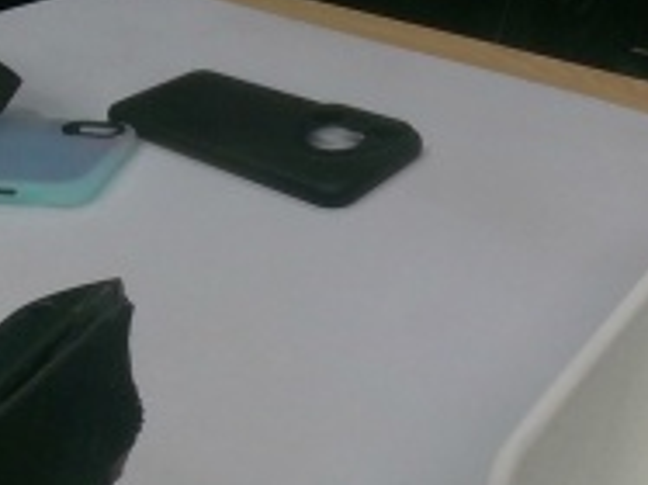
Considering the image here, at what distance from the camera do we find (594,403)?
12.1 centimetres

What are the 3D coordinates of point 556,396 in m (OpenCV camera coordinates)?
(0.034, 0.022, 0.106)

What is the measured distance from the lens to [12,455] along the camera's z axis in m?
0.069

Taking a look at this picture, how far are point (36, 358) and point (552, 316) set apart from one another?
0.745ft

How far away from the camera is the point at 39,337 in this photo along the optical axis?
0.258ft

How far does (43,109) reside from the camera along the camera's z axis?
0.450m

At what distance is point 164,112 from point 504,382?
25.3cm

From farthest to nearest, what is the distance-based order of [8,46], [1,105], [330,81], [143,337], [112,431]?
[8,46] → [330,81] → [1,105] → [143,337] → [112,431]

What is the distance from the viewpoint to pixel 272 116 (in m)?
0.404

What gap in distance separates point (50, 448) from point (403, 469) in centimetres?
15.8

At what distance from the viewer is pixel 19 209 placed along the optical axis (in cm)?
35.6

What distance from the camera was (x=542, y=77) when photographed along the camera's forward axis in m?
0.515

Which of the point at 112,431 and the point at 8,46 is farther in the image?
the point at 8,46

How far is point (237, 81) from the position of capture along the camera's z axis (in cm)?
44.6

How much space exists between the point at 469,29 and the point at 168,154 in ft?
4.346

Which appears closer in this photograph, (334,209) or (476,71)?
(334,209)

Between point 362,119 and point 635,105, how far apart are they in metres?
0.195

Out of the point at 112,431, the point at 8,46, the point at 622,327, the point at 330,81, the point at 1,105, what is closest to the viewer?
the point at 112,431

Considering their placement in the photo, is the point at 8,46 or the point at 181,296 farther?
the point at 8,46

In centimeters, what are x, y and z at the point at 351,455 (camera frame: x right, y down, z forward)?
(0.9, 6.4, 22.4)

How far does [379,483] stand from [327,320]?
3.03 inches

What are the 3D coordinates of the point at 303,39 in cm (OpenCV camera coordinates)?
(-1.3, -14.1, 53.4)

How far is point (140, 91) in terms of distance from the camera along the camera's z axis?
0.440 meters
